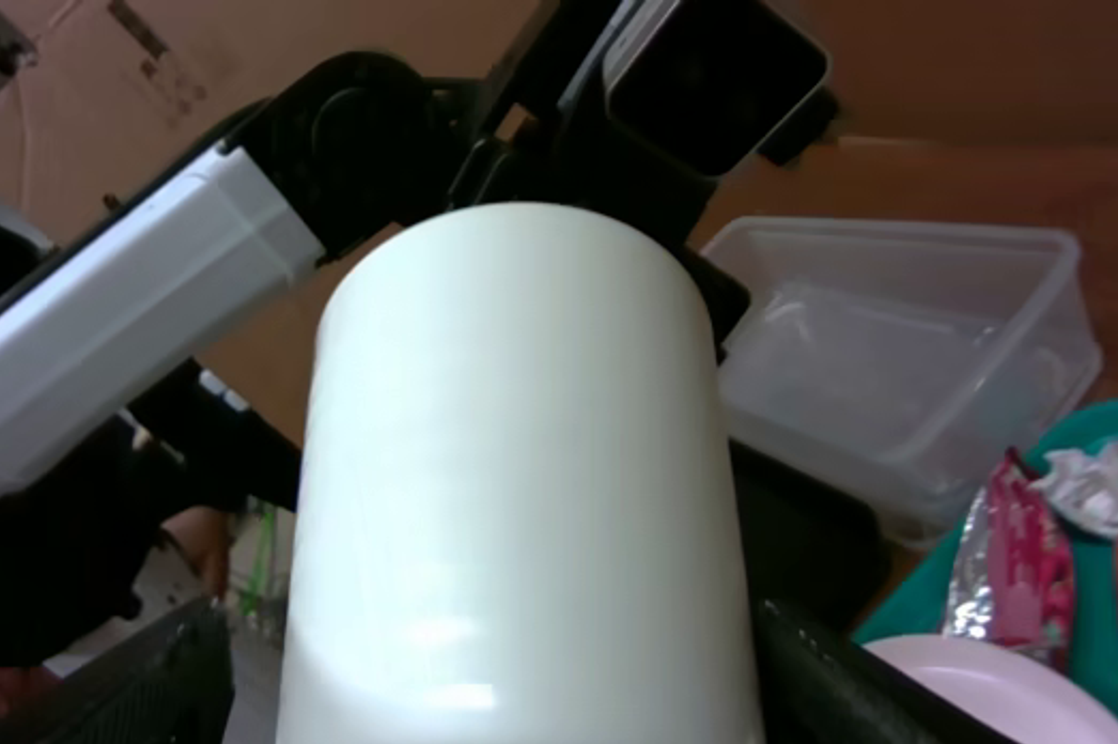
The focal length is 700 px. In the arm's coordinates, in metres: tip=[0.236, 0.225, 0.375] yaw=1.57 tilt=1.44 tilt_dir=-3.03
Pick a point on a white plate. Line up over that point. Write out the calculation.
White plate: at (988, 680)
Where the gripper would land: (484, 636)
Offset right in the picture ≈ 0.053 m
Offset up in the picture ≈ 0.158 m (measured parallel to the ground, though from here the point appears below the landing spot)
Picture right, in the arm's axes = (cos(yaw), sin(yaw)) = (cos(1.57), sin(1.57)) = (0.001, 1.000)
Picture up, in the arm's axes = (-sin(yaw), cos(yaw)) = (-1.000, 0.001)
Move = offset right × picture right + offset up × picture up = 0.053 × (0.001, 1.000) + 0.158 × (-1.000, 0.001) = (-0.158, 0.053) m
Goal = tip + move = (0.236, 0.225) + (-0.158, 0.053) = (0.078, 0.278) m
Distance to move = √((-0.158)² + 0.053²) = 0.167 m
Lined up already (within 0.02 m)? 0.167 ≥ 0.02, so no
